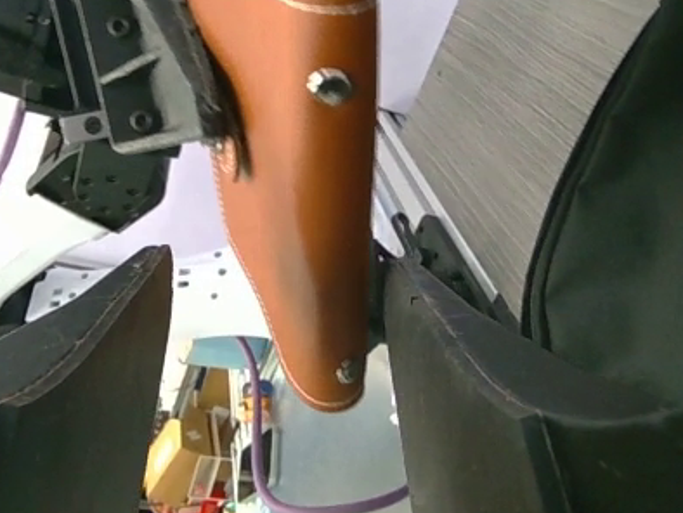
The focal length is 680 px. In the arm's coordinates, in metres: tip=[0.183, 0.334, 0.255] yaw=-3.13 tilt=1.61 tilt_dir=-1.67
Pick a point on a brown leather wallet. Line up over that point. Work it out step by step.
Brown leather wallet: at (292, 44)
Where the gripper would land: (275, 263)
Error right in the picture ≈ 0.056 m
Error up in the picture ≈ -0.007 m, ignoring height (the point only appears above the landing spot because of the viewpoint)
Picture right, in the arm's axes = (cos(yaw), sin(yaw)) = (cos(-3.13), sin(-3.13)) = (-1.000, -0.012)
Picture up, in the arm's axes = (-sin(yaw), cos(yaw)) = (0.012, -1.000)
Move = error right × picture right + error up × picture up = 0.056 × (-1.000, -0.012) + (-0.007) × (0.012, -1.000) = (-0.056, 0.006) m
Target = tip + move = (0.183, 0.334) + (-0.056, 0.006) = (0.127, 0.340) m
Length of the move = √((-0.056)² + 0.006²) = 0.056 m
Lined up before the move (within 0.02 m)? 0.056 ≥ 0.02, so no
